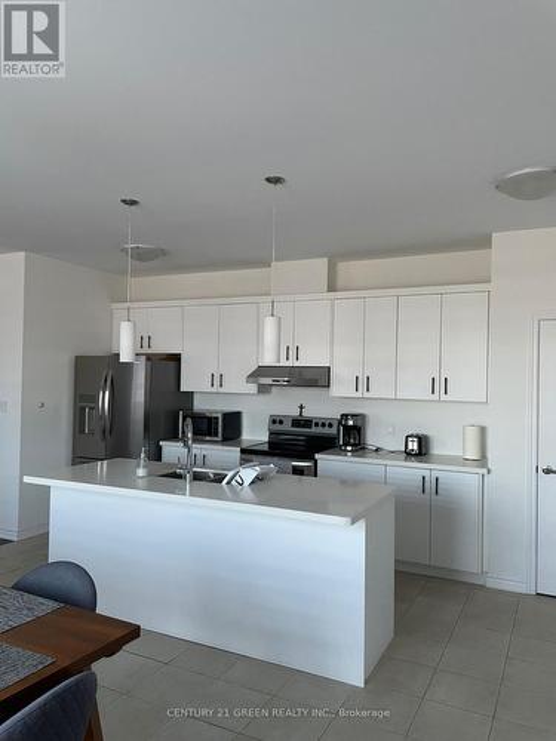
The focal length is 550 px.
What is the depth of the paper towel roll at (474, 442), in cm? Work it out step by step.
Endpoints: (474, 424), (473, 461)
Physical size: about 29.5 cm
Size in the image = sqrt((474 - 473)^2 + (461 - 424)^2) = 37 px
Distance = focal length * physical size / size in the image = 550 * 29.5 / 37 = 438.5 cm
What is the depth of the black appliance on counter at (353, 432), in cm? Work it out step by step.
Endpoints: (351, 413), (351, 451)
Physical size: about 34.6 cm
Size in the image = 451 - 413 = 38 px
Distance = focal length * physical size / size in the image = 550 * 34.6 / 38 = 500.8 cm
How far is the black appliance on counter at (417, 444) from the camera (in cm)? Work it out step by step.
Endpoints: (416, 432), (416, 457)
Physical size: about 20.9 cm
Size in the image = 457 - 432 = 25 px
Distance = focal length * physical size / size in the image = 550 * 20.9 / 25 = 459.8 cm
